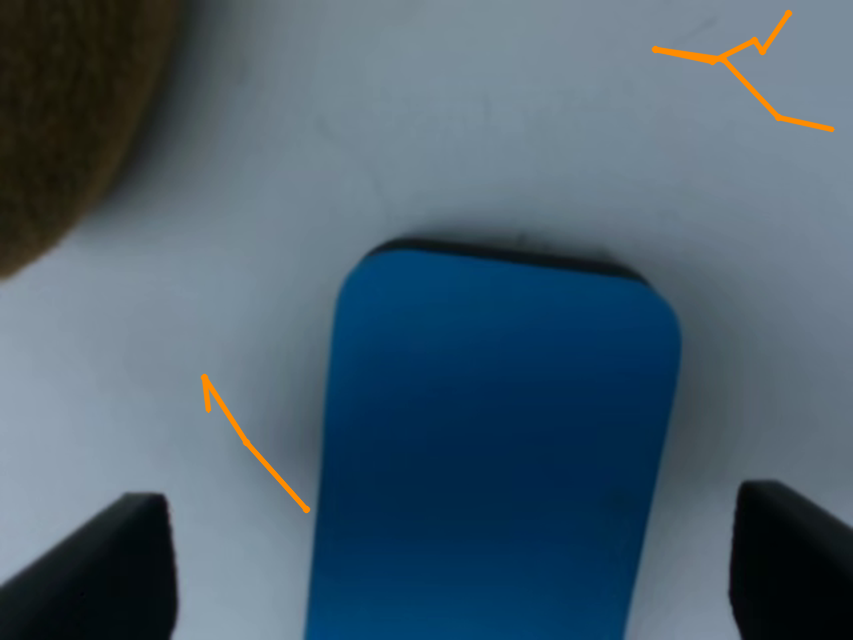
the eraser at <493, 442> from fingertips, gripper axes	0.9 centimetres to the right / 0.2 centimetres up / 2.1 centimetres forward
